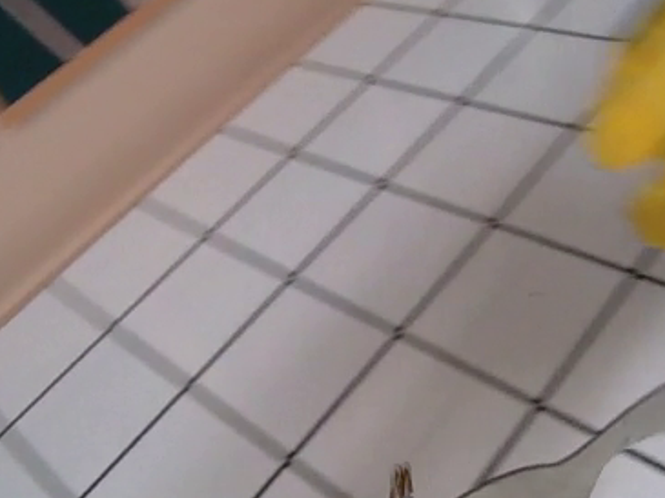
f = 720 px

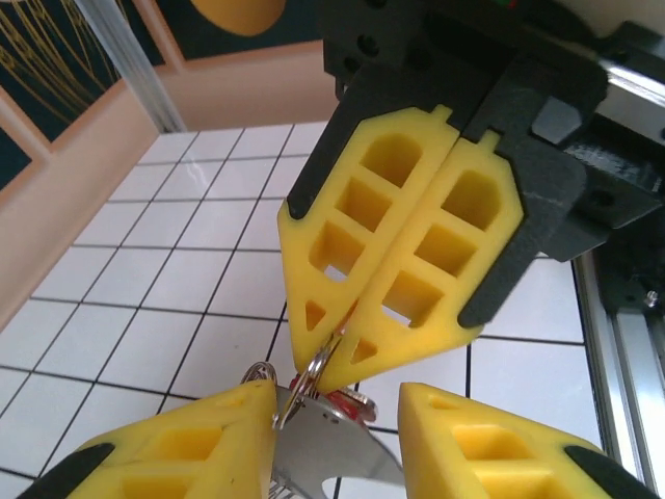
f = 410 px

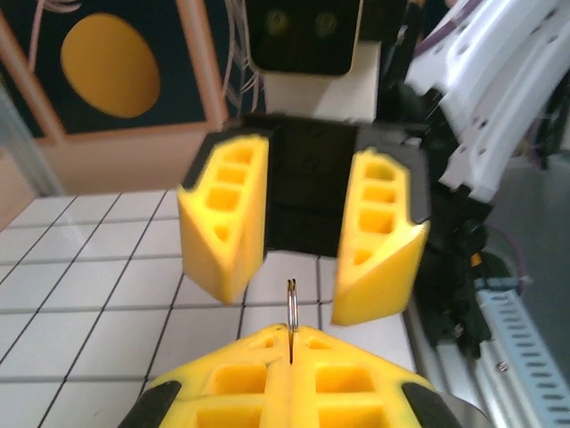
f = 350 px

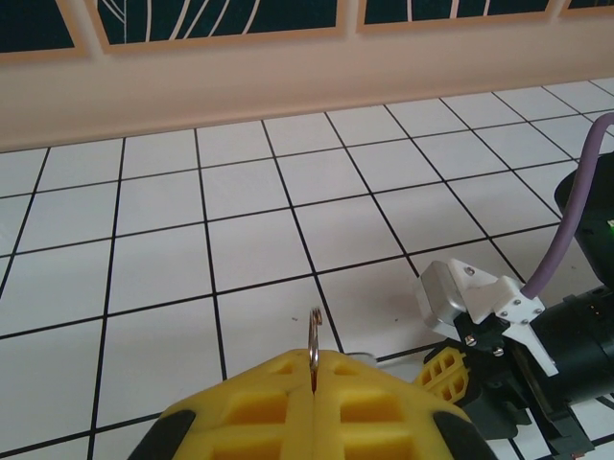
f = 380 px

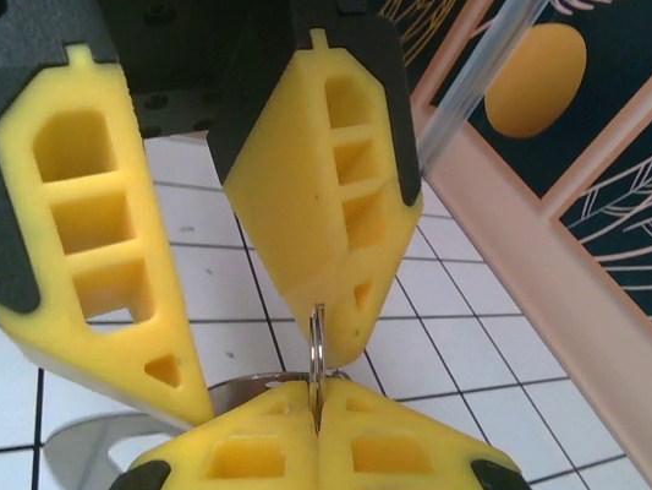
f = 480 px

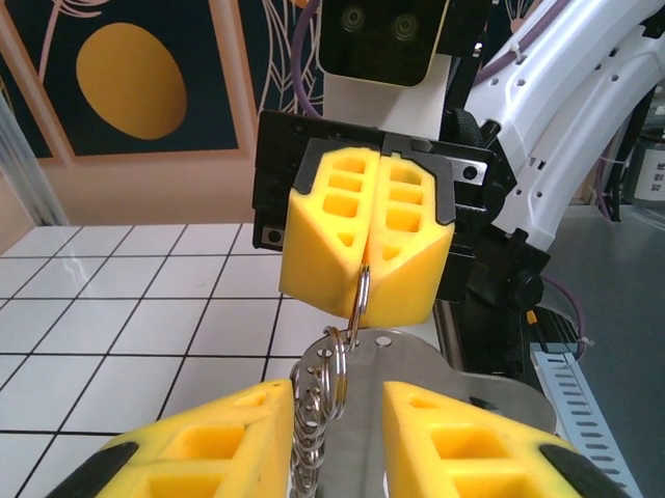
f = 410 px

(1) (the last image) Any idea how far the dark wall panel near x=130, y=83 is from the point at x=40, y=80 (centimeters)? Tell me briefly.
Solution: About 15.2 cm.
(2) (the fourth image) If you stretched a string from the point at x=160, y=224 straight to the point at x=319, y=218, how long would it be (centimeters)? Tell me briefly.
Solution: Approximately 17.9 cm.
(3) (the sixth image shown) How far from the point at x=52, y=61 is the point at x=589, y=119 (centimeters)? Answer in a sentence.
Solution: They're about 75.3 cm apart.
